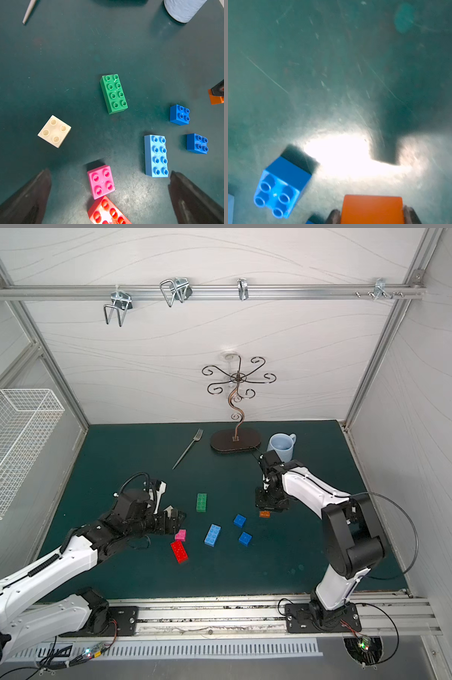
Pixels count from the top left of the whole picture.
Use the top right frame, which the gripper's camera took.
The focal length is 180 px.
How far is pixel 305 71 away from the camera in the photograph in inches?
5.39

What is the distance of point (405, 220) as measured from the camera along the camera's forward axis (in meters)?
0.081

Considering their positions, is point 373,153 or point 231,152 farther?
point 231,152

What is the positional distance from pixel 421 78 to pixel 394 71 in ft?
0.059

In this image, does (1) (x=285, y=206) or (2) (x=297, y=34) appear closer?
(2) (x=297, y=34)

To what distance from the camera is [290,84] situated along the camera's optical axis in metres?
0.144

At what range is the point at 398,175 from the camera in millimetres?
135

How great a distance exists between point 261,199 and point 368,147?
0.096 metres

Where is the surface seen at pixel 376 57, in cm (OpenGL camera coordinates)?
(2.5, 3.4, -11.8)

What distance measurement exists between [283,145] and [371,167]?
0.077m

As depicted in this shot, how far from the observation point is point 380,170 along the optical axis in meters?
0.139

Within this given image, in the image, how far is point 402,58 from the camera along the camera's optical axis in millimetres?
112

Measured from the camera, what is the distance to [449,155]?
118mm

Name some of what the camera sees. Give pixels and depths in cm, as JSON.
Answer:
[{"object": "orange brick", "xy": [371, 221], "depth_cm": 8.1}]

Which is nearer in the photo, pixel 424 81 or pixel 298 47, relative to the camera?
pixel 424 81

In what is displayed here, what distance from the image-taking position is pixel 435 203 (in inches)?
5.20

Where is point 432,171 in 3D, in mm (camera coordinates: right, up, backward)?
(70, -41, -126)

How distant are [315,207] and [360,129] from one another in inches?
3.50
